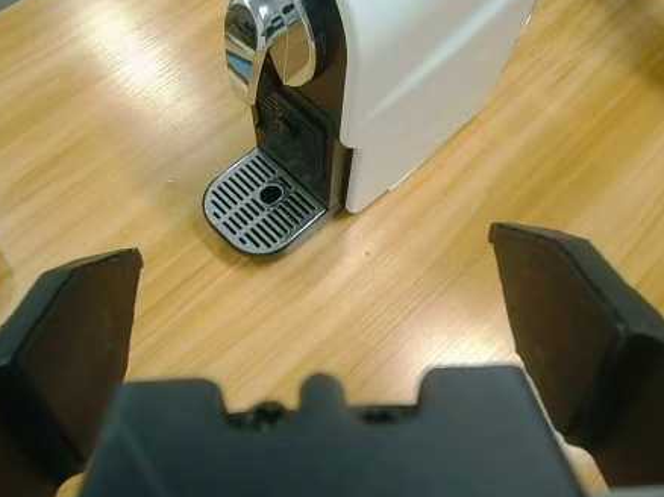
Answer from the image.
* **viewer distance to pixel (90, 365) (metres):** 0.090
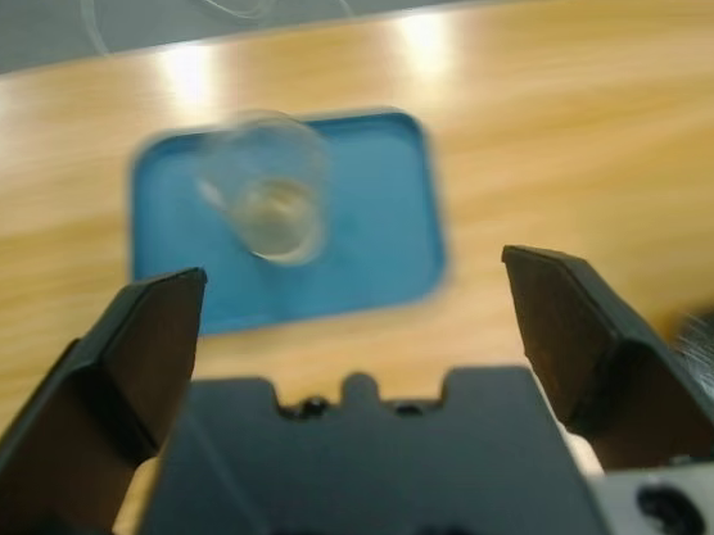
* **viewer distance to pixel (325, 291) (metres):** 0.292
